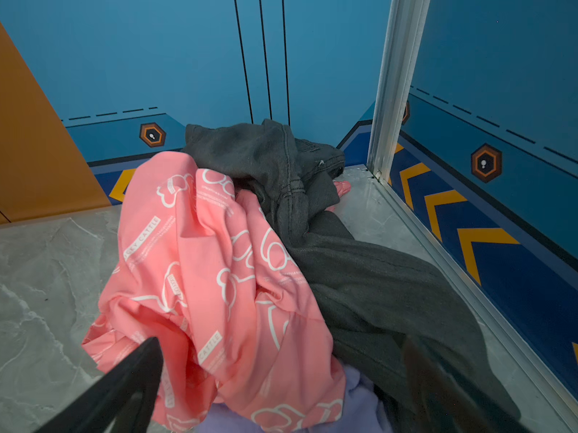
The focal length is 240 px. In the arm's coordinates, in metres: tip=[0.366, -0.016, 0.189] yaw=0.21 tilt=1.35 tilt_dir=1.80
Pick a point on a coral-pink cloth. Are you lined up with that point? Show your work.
Coral-pink cloth: pixel (214, 270)
Spot straight below the gripper: (291, 412)
Offset right in the picture ≈ -0.048 m
Offset up in the picture ≈ 0.063 m
Picture right, in the arm's axes = (cos(yaw), sin(yaw)) = (cos(0.21), sin(0.21)) = (0.978, 0.208)
Picture up, in the arm's axes = (-sin(yaw), cos(yaw)) = (-0.208, 0.978)
Move = offset right × picture right + offset up × picture up = -0.048 × (0.978, 0.208) + 0.063 × (-0.208, 0.978) = (-0.060, 0.052) m
Goal = tip + move = (0.366, -0.016) + (-0.060, 0.052) = (0.306, 0.036) m
Length of the move = √((-0.060)² + 0.052²) = 0.079 m
Lined up (within 0.02 m)? 0.079 ≥ 0.02, so no
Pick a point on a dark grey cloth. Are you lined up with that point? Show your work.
Dark grey cloth: pixel (356, 270)
Spot straight below the gripper: (291, 412)
Offset right in the picture ≈ 0.060 m
Offset up in the picture ≈ 0.090 m
Picture right, in the arm's axes = (cos(yaw), sin(yaw)) = (cos(0.21), sin(0.21)) = (0.978, 0.208)
Picture up, in the arm's axes = (-sin(yaw), cos(yaw)) = (-0.208, 0.978)
Move = offset right × picture right + offset up × picture up = 0.060 × (0.978, 0.208) + 0.090 × (-0.208, 0.978) = (0.040, 0.101) m
Goal = tip + move = (0.366, -0.016) + (0.040, 0.101) = (0.406, 0.085) m
Length of the move = √(0.040² + 0.101²) = 0.109 m
Lined up (within 0.02 m)? 0.109 ≥ 0.02, so no
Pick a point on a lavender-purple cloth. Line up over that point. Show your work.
Lavender-purple cloth: pixel (356, 405)
Spot straight below the gripper: (291, 412)
Offset right in the picture ≈ 0.045 m
Offset up in the picture ≈ 0.010 m
Picture right, in the arm's axes = (cos(yaw), sin(yaw)) = (cos(0.21), sin(0.21)) = (0.978, 0.208)
Picture up, in the arm's axes = (-sin(yaw), cos(yaw)) = (-0.208, 0.978)
Move = offset right × picture right + offset up × picture up = 0.045 × (0.978, 0.208) + 0.010 × (-0.208, 0.978) = (0.042, 0.019) m
Goal = tip + move = (0.366, -0.016) + (0.042, 0.019) = (0.408, 0.003) m
Length of the move = √(0.042² + 0.019²) = 0.046 m
Lined up before the move (within 0.02 m)? 0.046 ≥ 0.02, so no
